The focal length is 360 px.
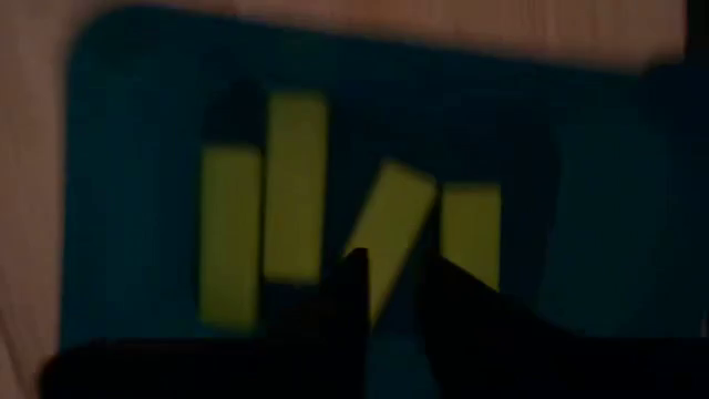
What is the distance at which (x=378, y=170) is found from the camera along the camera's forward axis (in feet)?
0.54

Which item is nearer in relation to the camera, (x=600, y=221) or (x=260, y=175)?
(x=260, y=175)

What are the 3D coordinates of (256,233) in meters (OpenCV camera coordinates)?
(-0.042, 0.013, 0.150)

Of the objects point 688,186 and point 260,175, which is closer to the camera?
point 260,175

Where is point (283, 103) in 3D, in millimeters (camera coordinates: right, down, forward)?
(-31, -42, 150)

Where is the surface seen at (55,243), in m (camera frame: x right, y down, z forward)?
(-0.137, 0.018, 0.162)

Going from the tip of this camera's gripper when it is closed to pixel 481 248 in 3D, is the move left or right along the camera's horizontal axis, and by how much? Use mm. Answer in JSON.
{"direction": "right", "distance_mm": 43}

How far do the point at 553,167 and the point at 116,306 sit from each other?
215 mm

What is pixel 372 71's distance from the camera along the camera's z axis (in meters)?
0.16

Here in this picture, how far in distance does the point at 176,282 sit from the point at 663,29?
0.26m

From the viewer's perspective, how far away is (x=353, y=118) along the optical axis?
6.36 inches

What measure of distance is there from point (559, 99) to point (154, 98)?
0.18 meters

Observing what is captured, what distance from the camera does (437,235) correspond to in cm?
15.6

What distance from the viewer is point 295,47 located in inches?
6.19

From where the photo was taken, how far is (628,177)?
0.17 metres

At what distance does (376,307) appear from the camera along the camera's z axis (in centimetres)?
15.6

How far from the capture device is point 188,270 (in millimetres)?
166

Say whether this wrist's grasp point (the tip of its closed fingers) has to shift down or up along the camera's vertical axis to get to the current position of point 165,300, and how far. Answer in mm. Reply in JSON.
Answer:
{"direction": "down", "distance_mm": 27}

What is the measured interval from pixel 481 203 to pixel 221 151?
0.367ft

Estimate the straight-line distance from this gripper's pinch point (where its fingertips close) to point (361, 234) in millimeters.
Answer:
43

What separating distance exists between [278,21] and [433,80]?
73 millimetres

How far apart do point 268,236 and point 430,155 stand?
0.264 ft

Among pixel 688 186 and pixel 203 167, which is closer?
pixel 203 167

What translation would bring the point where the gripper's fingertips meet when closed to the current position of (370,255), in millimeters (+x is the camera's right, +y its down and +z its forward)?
(-4, 3, 42)

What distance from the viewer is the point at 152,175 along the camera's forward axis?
160 millimetres
